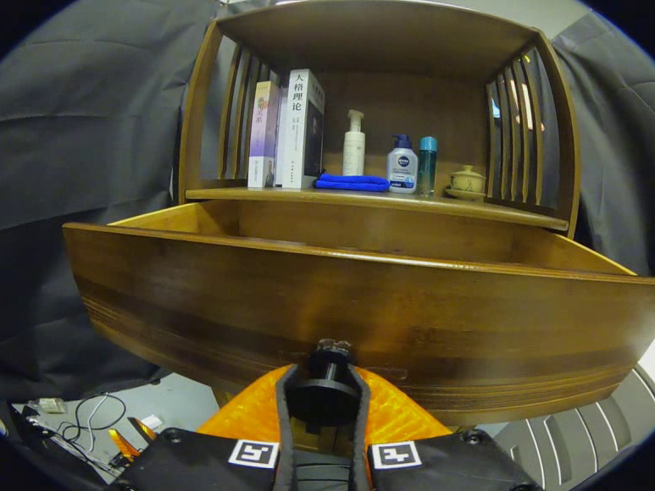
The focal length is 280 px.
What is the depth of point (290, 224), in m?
0.476
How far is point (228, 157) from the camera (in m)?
0.501
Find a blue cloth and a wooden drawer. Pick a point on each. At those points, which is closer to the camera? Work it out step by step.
Blue cloth: pixel (333, 182), depth ≈ 50.3 cm
Wooden drawer: pixel (483, 311), depth ≈ 13.6 cm
Compare the depths: 13.6 < 50.3
Closer: wooden drawer
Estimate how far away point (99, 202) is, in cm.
65.5
